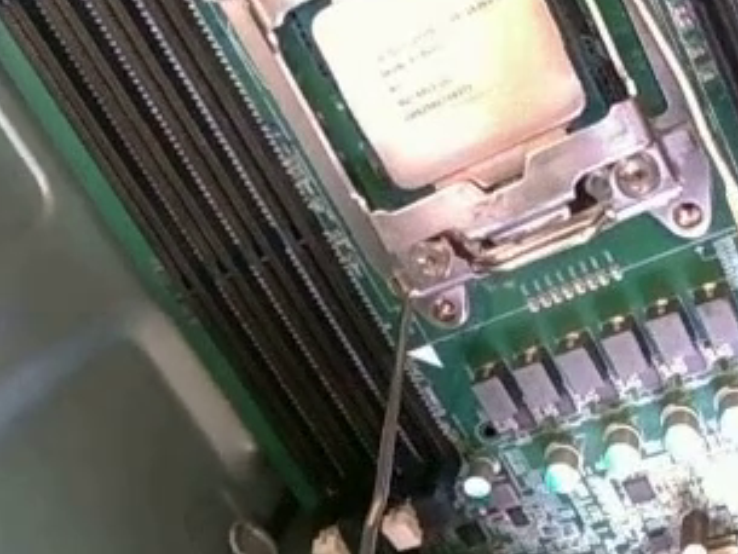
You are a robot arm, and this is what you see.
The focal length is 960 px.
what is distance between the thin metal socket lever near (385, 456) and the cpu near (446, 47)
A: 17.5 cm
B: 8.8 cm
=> B
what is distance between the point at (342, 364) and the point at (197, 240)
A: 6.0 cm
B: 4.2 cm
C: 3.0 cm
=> B
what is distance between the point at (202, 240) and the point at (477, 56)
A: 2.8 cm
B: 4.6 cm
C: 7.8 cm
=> C
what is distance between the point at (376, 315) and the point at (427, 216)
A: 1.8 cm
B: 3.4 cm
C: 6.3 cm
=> B
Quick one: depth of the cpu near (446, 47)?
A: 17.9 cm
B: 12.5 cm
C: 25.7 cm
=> A
